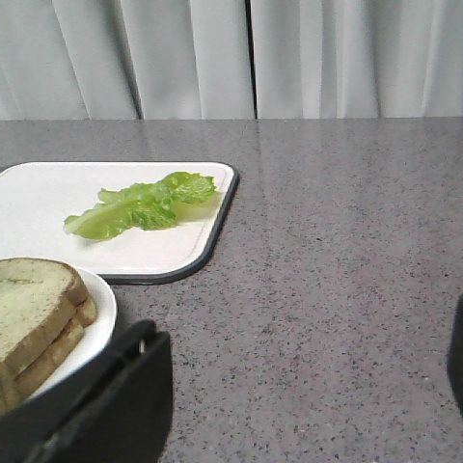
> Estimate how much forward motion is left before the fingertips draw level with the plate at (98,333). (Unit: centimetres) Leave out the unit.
21.0
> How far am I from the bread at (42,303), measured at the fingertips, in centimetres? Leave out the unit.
29.7
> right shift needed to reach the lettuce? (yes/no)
no
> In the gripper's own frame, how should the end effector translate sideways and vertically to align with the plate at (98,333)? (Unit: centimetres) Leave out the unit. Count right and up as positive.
-15.5, -13.6
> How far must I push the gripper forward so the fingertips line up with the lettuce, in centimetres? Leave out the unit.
37.8
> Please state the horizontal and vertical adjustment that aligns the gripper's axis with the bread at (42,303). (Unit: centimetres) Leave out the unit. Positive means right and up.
-18.8, -10.6
